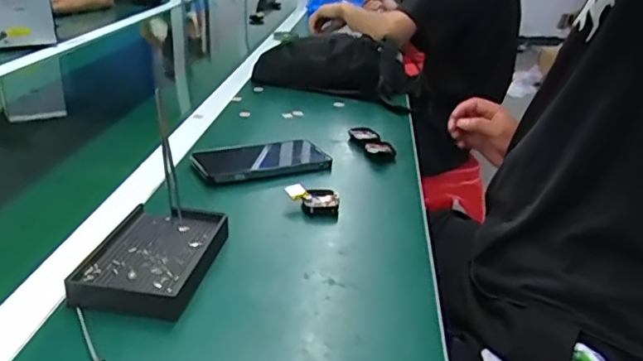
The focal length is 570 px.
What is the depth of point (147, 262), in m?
0.48
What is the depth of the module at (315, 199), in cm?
61.0
